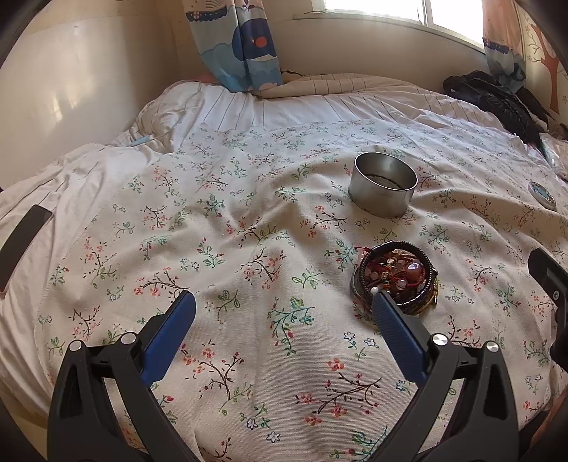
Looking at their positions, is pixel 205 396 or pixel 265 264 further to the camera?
pixel 265 264

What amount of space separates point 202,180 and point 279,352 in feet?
1.149

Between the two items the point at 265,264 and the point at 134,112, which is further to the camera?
the point at 134,112

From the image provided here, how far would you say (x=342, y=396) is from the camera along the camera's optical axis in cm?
11.4

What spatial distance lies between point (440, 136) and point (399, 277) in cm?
49.6

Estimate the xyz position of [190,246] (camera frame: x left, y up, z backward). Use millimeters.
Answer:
(117, -19, -262)

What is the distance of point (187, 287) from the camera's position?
21.8cm

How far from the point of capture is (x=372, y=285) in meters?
0.188

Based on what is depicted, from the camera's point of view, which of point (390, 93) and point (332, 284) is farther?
point (390, 93)

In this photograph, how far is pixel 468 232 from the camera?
8.46 inches

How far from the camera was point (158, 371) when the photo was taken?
6.3cm

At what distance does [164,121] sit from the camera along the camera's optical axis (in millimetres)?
554

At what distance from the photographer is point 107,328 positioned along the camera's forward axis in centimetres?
13.7

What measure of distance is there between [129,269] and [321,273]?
218mm

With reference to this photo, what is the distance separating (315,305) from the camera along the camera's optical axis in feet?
0.573

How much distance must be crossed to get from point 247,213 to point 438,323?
0.281 metres

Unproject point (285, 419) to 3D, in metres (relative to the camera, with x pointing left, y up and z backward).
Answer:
(-0.002, -0.130, -0.111)

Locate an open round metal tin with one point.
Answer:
(382, 183)
